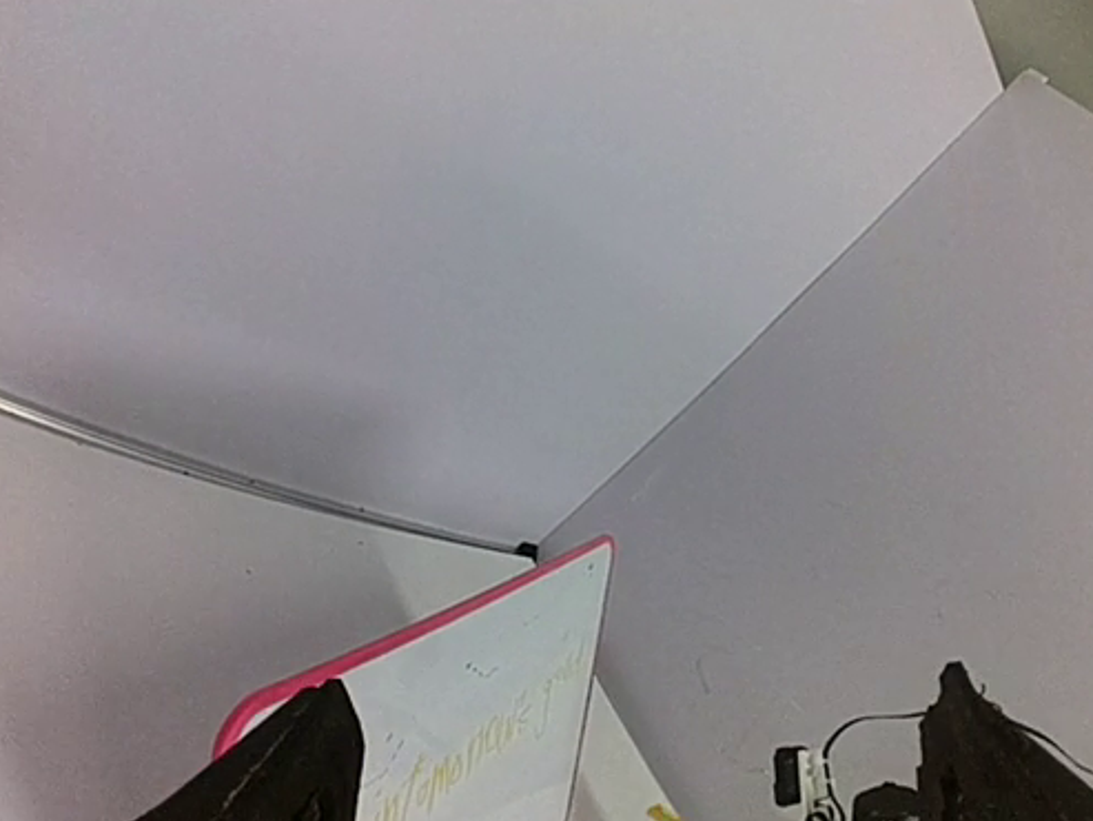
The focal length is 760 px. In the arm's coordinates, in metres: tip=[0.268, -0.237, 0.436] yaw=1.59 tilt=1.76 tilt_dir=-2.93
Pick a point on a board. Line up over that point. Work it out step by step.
Board: at (497, 680)
Spot straight below the gripper: below the image
Offset right in the image ~ 0.079 m
Offset up in the image ~ 0.290 m
Image right, in the arm's axes = (cos(yaw), sin(yaw)) = (cos(1.59), sin(1.59)) = (-0.019, 1.000)
Image up, in the arm's axes = (-sin(yaw), cos(yaw)) = (-1.000, -0.019)
Move = offset right * image right + offset up * image up = 0.079 * (-0.019, 1.000) + 0.290 * (-1.000, -0.019) = (-0.292, 0.073) m
Target = tip + move = (0.268, -0.237) + (-0.292, 0.073) = (-0.024, -0.164) m
Length of the move = sqrt((-0.292)**2 + 0.073**2) = 0.301 m
Lined up to begin with (within 0.02 m)? 0.301 >= 0.02, so no
